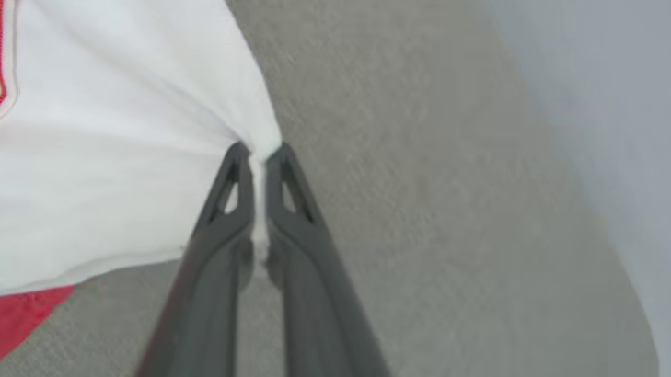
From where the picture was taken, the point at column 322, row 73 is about 26 cm away.
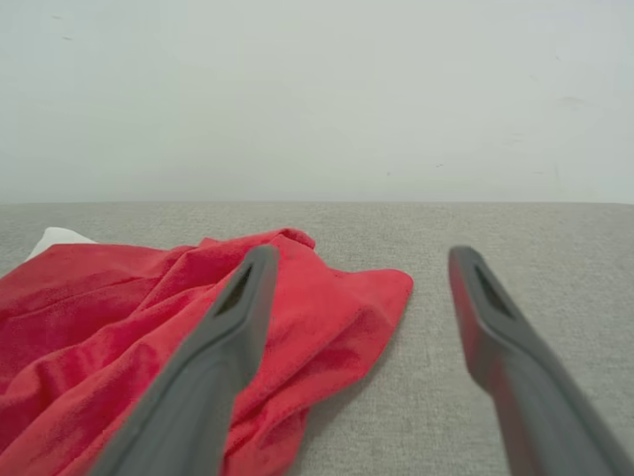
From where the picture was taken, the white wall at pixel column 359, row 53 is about 54 cm away.
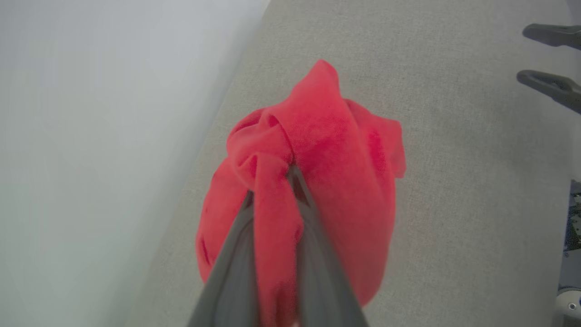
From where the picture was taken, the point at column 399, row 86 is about 32 cm away.
